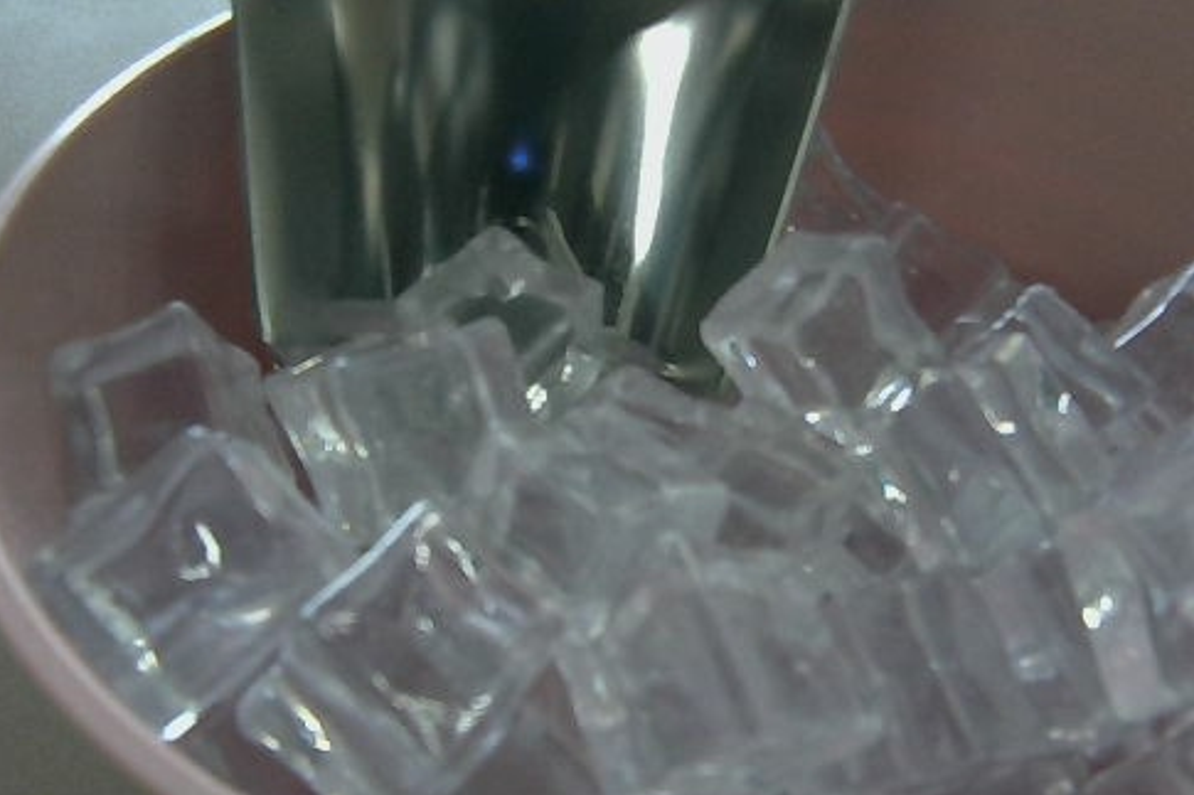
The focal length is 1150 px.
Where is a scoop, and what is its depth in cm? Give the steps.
Pixel: (564, 43)
Edges: (244, 110), (813, 110)
Size in the image = 813 − 244 = 569 px
Physical size ≈ 8.8 cm
Distance = focal length × physical size ÷ size in the image = 1150 × 8.8 ÷ 569 = 17.8 cm
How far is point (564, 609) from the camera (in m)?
0.137
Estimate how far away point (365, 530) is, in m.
0.148
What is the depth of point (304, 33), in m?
0.176
